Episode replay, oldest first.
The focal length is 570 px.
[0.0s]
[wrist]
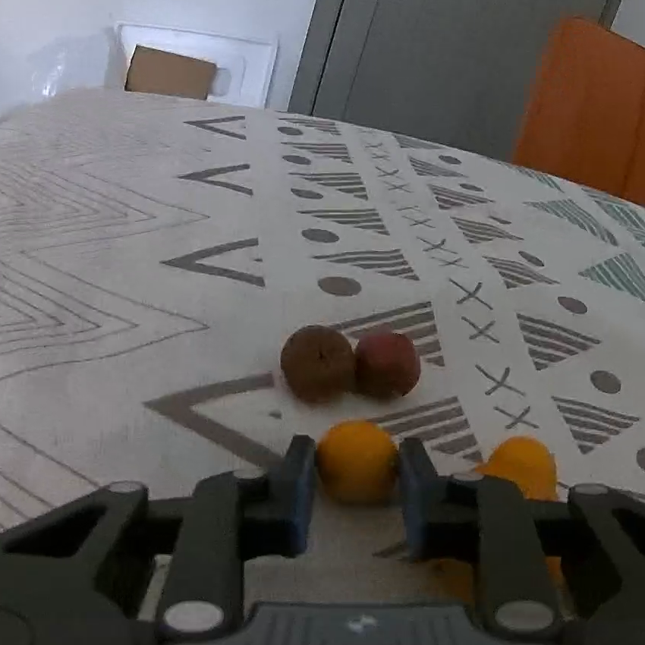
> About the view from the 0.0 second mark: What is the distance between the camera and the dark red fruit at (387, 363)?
Around 197 mm.
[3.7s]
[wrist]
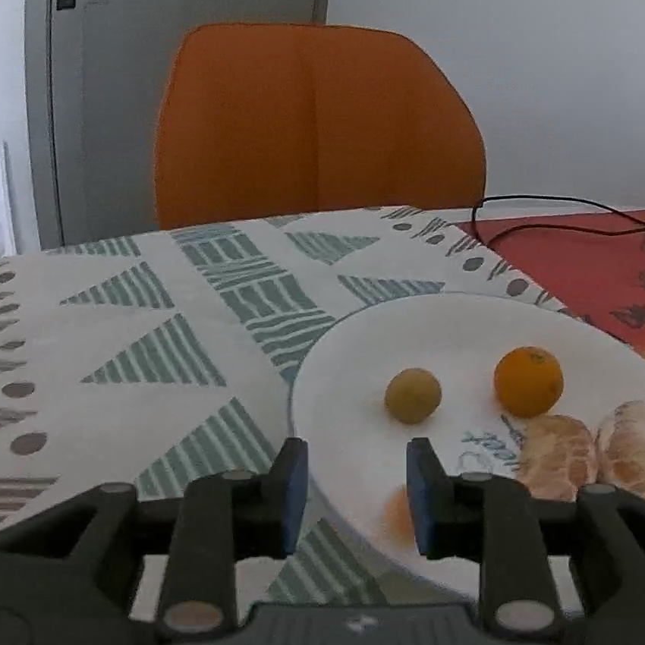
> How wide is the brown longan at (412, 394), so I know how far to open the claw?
Probably around 29 mm.
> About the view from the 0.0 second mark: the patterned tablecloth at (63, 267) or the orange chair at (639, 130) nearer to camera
The closer one is the patterned tablecloth.
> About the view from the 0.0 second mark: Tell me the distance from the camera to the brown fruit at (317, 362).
Estimated at 187 mm.
